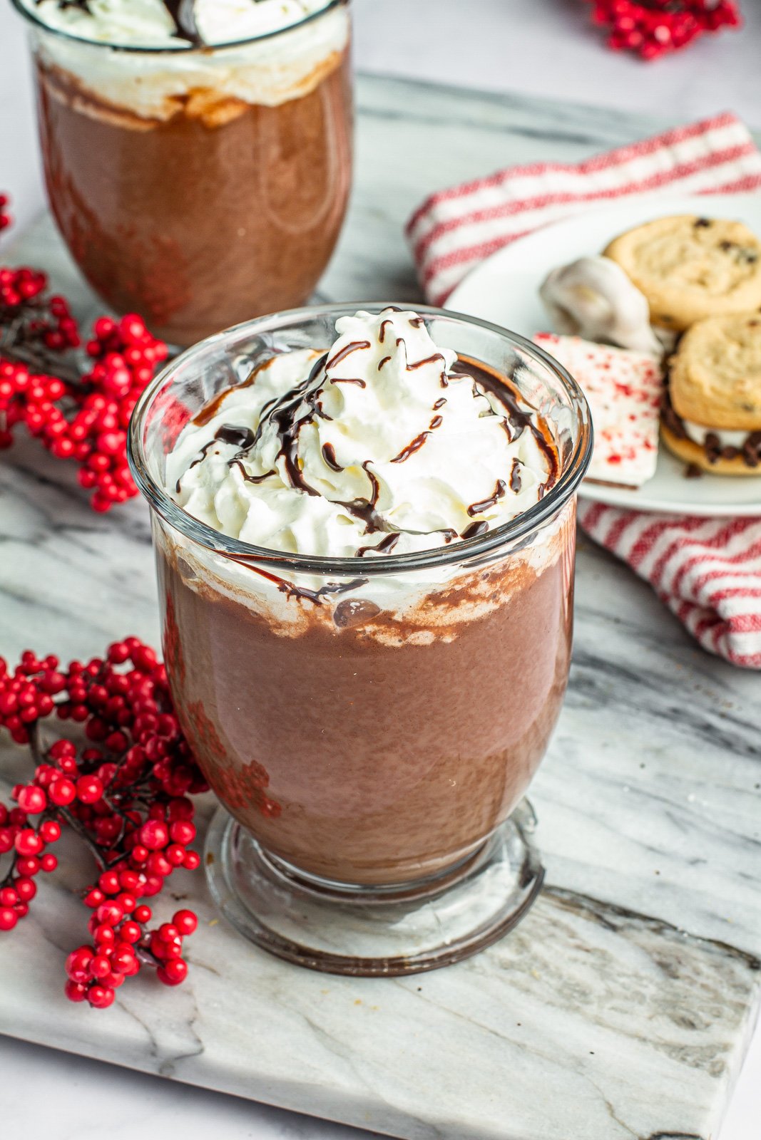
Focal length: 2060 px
distance from camera to the second glass of hot chocolate @ x=367, y=617? (Unit: mm) Number only. Answer: 380
Do you know how wide the second glass of hot chocolate @ x=367, y=617 is? (Unit: mm) Number only. Answer: 79
Please give distance of the whipped cream topping @ x=361, y=449 from the glass mug rim @ x=384, y=561. (Unit: mm) Number only. Answer: 34
Can u tell how long the second glass of hot chocolate @ x=367, y=617 is
(Unit: mm) Number only. Answer: 131
